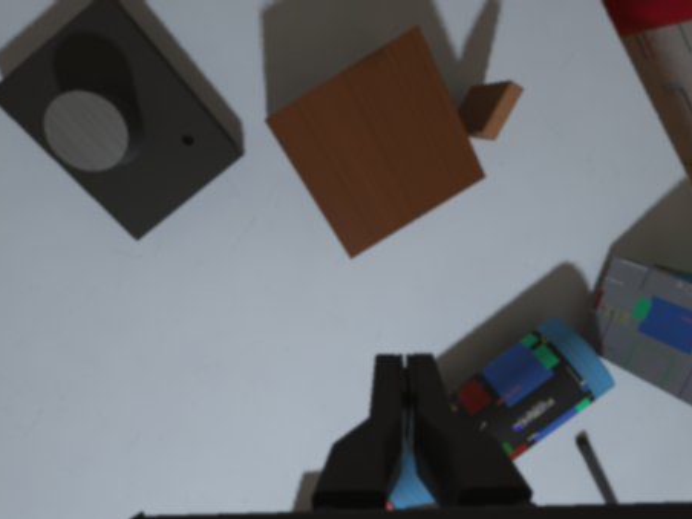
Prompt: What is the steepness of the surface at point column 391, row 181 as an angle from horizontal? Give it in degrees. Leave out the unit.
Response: 0

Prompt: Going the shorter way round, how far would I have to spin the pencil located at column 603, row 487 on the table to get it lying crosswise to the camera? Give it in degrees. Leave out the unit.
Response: 59

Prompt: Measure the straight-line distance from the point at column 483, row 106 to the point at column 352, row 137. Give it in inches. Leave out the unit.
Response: 2.9

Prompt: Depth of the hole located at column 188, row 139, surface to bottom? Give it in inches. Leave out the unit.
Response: 0.2

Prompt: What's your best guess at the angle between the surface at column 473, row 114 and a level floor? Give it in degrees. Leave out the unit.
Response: 90

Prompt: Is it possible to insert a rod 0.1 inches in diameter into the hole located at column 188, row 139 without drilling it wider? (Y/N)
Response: Y

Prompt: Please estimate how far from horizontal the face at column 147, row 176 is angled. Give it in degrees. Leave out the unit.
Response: 0

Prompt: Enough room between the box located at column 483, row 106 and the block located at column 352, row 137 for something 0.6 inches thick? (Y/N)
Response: N

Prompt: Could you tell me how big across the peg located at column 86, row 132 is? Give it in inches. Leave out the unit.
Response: 1.3

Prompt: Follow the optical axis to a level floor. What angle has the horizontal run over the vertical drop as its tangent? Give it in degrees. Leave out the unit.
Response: 18

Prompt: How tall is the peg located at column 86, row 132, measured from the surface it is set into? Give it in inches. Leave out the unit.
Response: 1.1

